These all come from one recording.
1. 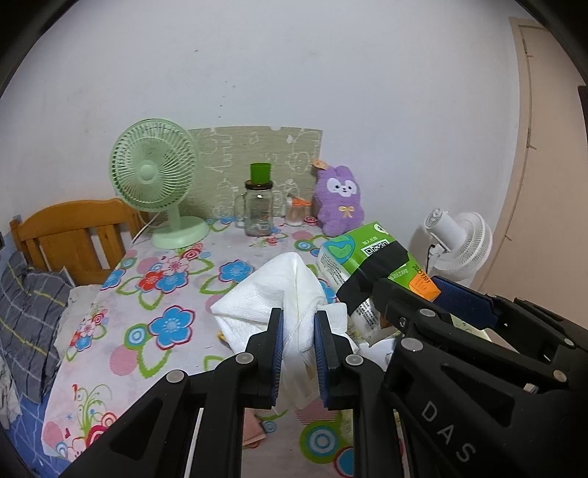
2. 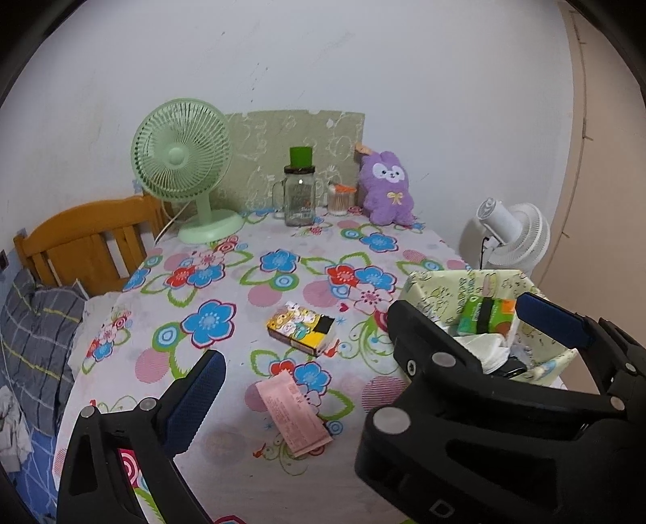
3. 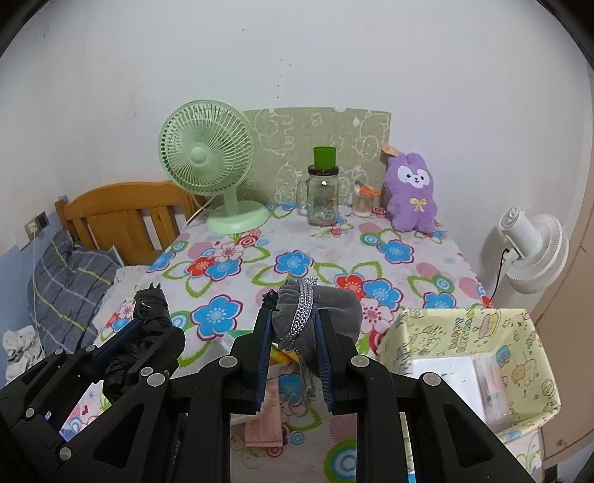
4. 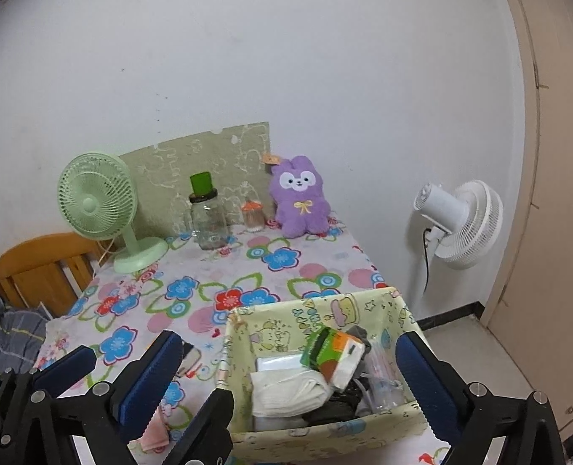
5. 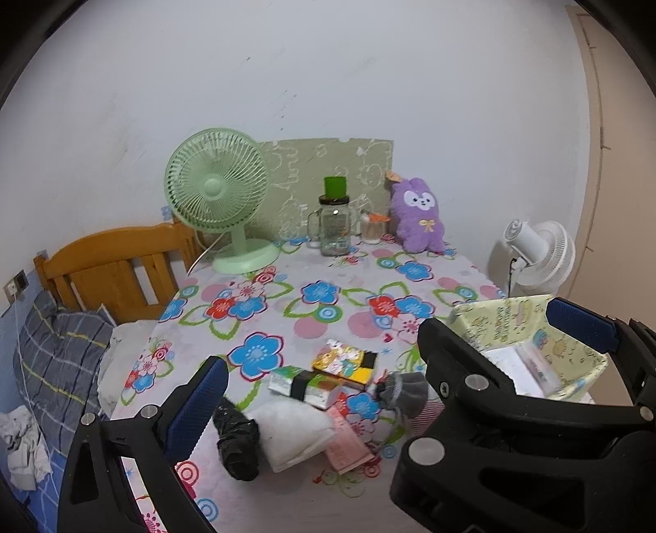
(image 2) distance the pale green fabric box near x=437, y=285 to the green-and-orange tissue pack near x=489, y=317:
0.074m.
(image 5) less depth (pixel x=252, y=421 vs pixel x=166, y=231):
Pixel x=252, y=421.
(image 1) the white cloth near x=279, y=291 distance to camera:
0.127m.
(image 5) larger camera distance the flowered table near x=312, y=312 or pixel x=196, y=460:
The flowered table near x=312, y=312.
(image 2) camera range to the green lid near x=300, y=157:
0.499m.
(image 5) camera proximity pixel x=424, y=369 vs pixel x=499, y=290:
Pixel x=424, y=369.
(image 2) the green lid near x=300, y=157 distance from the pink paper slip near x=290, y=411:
0.491m.
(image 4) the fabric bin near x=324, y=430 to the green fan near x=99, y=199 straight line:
0.573m.
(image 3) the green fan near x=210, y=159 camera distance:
0.429m.
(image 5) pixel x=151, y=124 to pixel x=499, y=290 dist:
1.000m.
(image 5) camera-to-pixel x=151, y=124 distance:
0.467m.
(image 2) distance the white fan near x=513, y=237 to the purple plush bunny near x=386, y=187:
0.483m.
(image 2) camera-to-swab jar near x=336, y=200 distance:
0.626m.
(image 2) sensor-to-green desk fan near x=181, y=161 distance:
0.361m.
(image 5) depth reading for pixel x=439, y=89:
0.519m.
